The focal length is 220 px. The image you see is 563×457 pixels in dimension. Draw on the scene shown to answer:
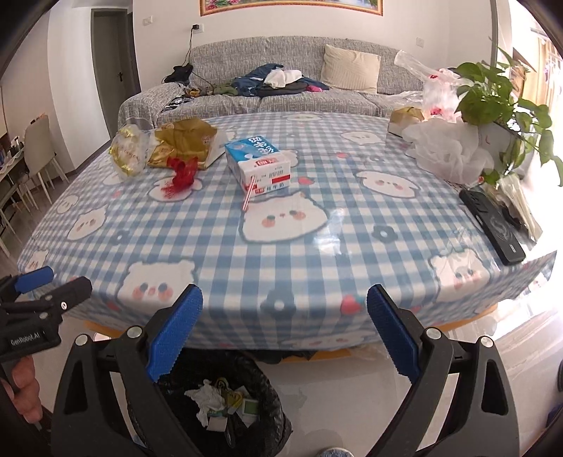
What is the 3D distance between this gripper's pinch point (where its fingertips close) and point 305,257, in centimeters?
8.7

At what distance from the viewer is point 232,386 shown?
43.9 cm

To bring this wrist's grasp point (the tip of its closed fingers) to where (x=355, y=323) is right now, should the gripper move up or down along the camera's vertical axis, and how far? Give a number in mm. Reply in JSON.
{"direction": "down", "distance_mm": 61}

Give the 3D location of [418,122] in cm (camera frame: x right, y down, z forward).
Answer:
(32.5, -26.5, 41.8)

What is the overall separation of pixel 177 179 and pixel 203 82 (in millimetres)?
1538

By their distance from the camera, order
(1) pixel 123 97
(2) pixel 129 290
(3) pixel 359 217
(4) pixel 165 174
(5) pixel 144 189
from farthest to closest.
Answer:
(1) pixel 123 97, (4) pixel 165 174, (5) pixel 144 189, (3) pixel 359 217, (2) pixel 129 290

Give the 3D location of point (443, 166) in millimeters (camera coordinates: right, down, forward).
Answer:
(300, -119, 324)

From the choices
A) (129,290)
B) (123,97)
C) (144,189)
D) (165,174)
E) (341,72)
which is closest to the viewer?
(129,290)

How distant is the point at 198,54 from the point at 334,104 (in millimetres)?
1230

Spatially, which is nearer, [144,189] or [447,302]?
[447,302]

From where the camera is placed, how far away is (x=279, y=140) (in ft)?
1.405

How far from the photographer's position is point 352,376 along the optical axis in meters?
0.487

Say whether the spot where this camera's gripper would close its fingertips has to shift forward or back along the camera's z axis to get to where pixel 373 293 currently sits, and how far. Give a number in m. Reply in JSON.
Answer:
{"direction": "back", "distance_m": 0.024}

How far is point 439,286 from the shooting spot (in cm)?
18.2

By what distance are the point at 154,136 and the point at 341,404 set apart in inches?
31.03

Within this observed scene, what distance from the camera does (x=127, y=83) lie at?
7.316 feet

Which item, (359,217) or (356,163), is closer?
(359,217)

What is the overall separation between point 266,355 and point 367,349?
0.202 metres

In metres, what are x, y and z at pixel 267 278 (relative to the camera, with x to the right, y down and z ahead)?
(-0.018, 0.046, 0.197)

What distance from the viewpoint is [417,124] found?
397 mm

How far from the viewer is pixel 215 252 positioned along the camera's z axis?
220mm

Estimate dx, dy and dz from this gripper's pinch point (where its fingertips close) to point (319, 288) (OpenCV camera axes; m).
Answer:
(0.028, 0.017, 0.060)

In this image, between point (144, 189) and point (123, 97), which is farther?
point (123, 97)

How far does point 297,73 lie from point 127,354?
61.71 inches

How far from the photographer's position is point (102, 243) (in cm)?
22.6

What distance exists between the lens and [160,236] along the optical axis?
0.777 ft

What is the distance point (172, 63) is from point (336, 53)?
1.408 m
